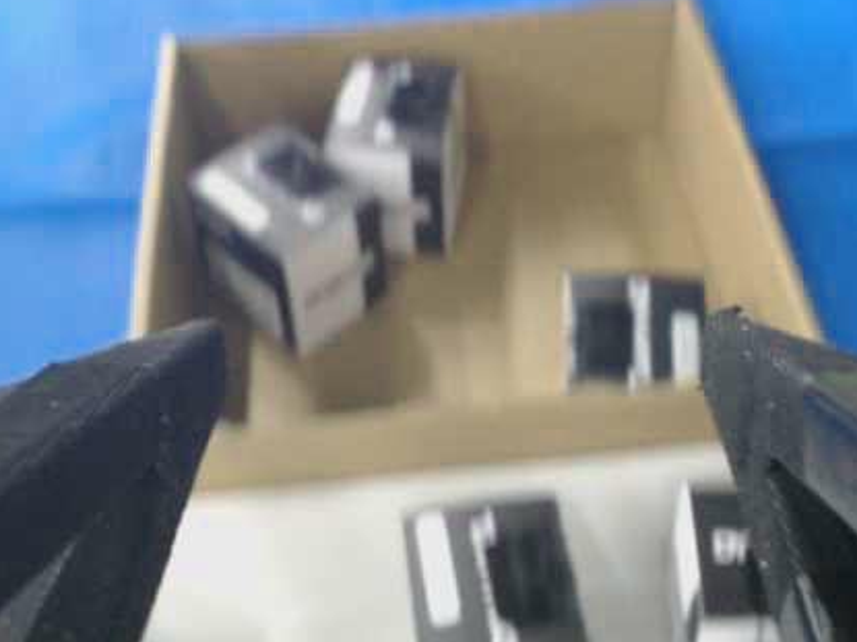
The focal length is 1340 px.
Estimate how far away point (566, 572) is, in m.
0.380
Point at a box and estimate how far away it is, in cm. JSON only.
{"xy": [612, 164], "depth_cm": 58.2}
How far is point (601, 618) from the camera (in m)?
0.430
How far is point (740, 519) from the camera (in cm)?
39.0
